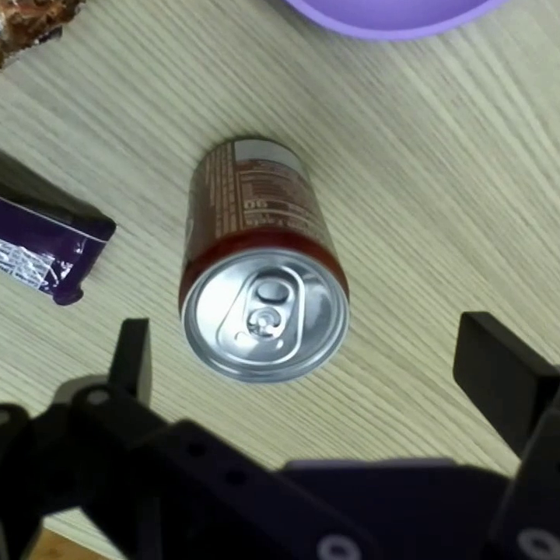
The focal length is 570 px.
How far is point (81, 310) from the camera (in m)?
0.306
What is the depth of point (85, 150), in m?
0.262
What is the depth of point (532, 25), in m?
0.229
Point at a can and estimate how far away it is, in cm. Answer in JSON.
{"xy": [263, 288], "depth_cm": 17.6}
